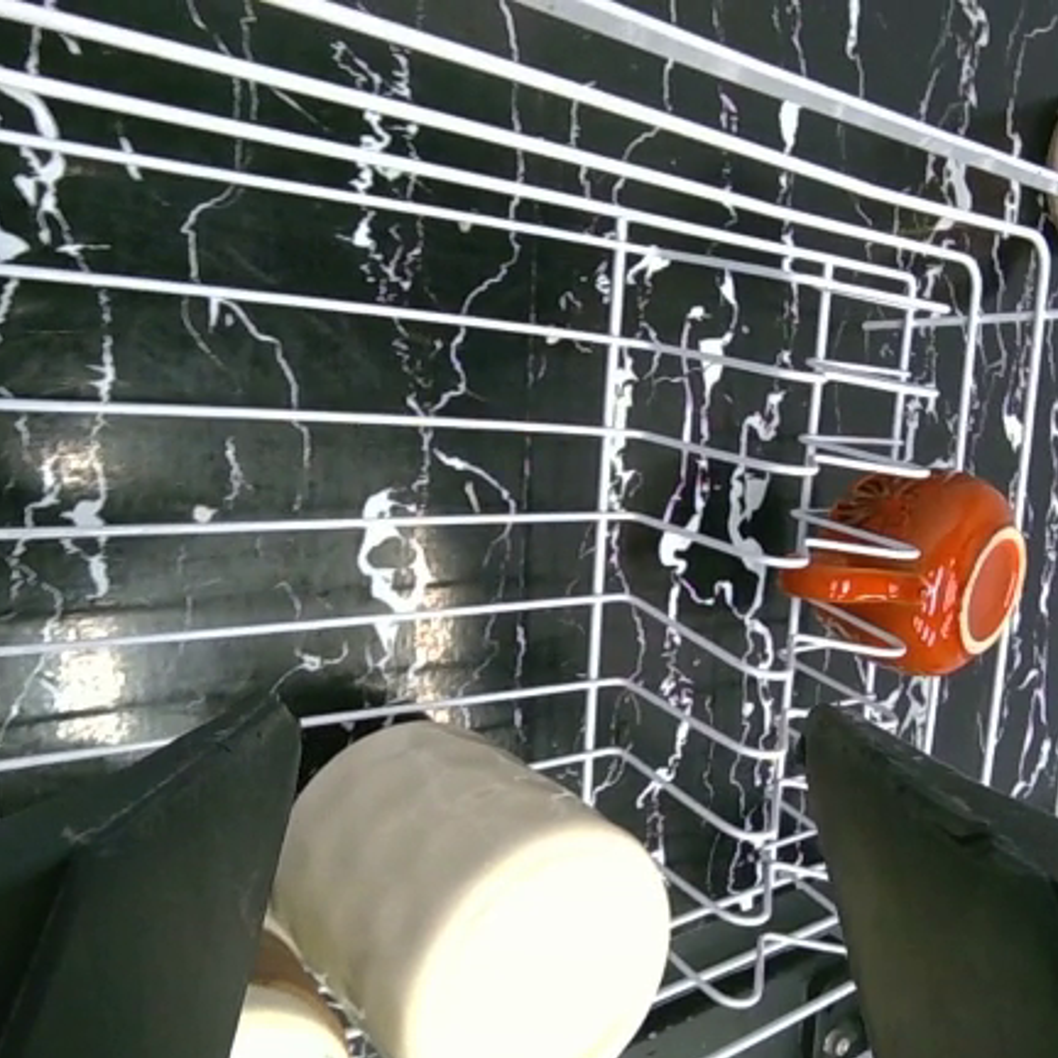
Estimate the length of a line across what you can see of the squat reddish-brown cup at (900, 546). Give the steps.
Actual size ≈ 8.0 cm
Endpoints: (837, 503), (1007, 619)
Size in the image = sqrt((1007 - 837)^2 + (619 - 503)^2) = 206 px
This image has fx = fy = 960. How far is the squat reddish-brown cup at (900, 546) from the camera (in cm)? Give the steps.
Depth = focal length * actual size / size in the image = 960 * 8.0 / 206 = 37.3 cm
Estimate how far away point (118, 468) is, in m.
0.259
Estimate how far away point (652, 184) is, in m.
0.354
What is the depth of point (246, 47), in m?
0.261
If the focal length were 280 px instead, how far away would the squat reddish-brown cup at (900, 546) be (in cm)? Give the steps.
Depth = focal length * actual size / size in the image = 280 * 8.0 / 206 = 10.9 cm
